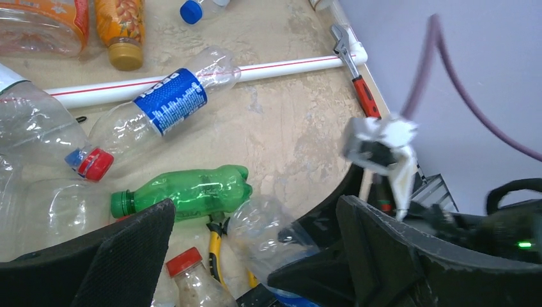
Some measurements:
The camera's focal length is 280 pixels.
Fill the blank with right or left so the sentence is correct for the camera view: 'The gripper is not to the ___ of the green bottle at pixel (206,192).' left
If this photo were rotated 180 degrees, which would then sit nearer the bottom edge, the blue-labelled bottle at pixel (128,130) or the blue cap at pixel (190,13)? the blue cap
